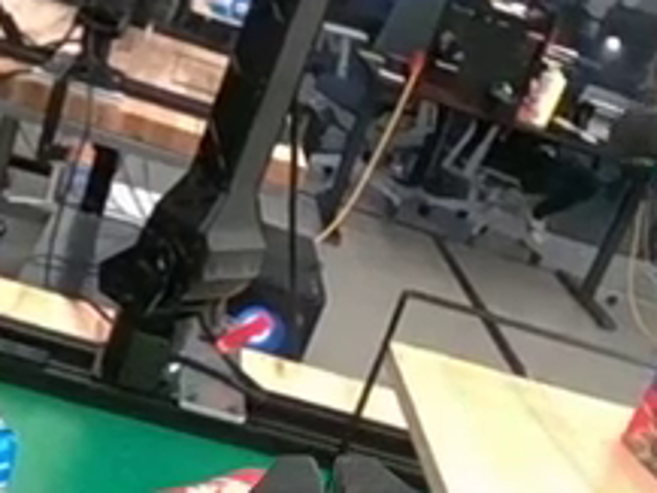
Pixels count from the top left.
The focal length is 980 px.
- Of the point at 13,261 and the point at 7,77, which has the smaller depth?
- the point at 7,77
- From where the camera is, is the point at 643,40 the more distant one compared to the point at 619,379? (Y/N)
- Y
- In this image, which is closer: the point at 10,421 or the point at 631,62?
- the point at 10,421
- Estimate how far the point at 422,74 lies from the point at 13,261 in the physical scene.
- 227cm
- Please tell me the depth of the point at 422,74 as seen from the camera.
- 437cm
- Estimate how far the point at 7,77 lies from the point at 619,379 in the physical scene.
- 271cm
